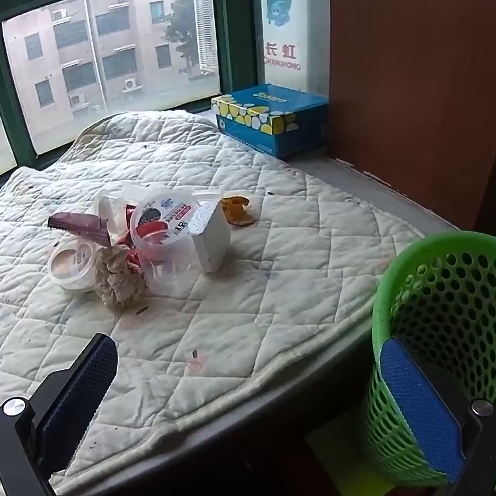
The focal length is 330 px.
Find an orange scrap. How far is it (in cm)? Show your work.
Pixel: (237, 211)
Opposite edges: (232, 195), (242, 227)
Size in pixels = √((242 - 232)² + (227 - 195)²) = 34 px
Physical size ≈ 4.4 cm
Distance from the camera = focal length × physical size / size in pixels = 330 × 4.4 / 34 = 42.7 cm
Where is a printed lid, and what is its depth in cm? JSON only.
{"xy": [167, 235], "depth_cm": 36.4}
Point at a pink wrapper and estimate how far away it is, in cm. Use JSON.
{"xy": [79, 225], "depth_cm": 28.1}
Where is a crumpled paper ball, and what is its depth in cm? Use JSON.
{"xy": [120, 282], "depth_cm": 31.5}
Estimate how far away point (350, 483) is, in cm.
32.2
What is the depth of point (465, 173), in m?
0.351
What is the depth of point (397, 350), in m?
0.100
